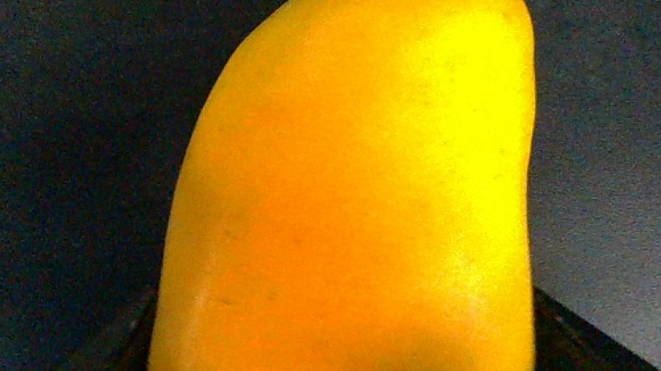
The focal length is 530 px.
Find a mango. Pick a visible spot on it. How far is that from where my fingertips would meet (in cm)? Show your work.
Where the fingertips would meet: at (329, 299), depth ≈ 10.0 cm
Mango: at (344, 339), depth ≈ 6.8 cm
Forward = object depth - fingertip depth = 6.8 - 10.0 = -3.2 cm
Right of the fingertips ≈ -0.1 cm
Down from the fingertips ≈ -0.2 cm
Distance = √(forward² + right² + down²) = √((-3.2)² + (-0.1)² + (-0.2)²) = 3.2 cm
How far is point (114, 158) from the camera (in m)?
0.118
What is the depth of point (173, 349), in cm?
7.4
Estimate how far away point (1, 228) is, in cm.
11.7
